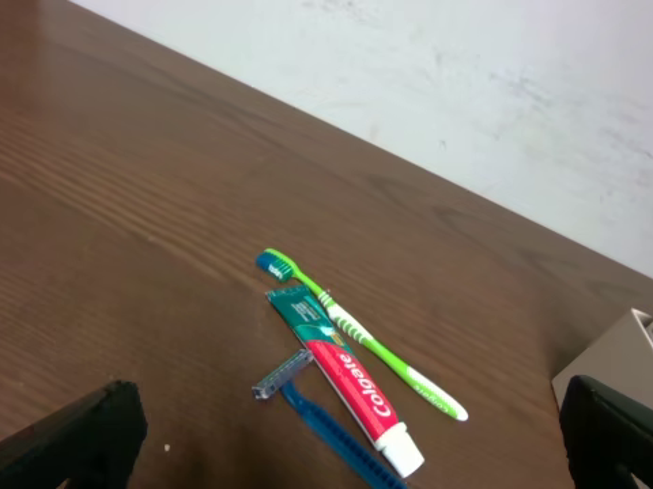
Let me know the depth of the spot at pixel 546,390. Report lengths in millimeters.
344 mm.
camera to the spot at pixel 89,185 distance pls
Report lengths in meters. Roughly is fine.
0.34 m.
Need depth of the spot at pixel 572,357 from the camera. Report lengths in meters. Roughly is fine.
0.39 m.
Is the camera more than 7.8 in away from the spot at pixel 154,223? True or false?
True.
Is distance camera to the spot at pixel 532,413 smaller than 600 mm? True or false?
True.
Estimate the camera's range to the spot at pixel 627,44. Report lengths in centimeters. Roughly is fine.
46 cm.
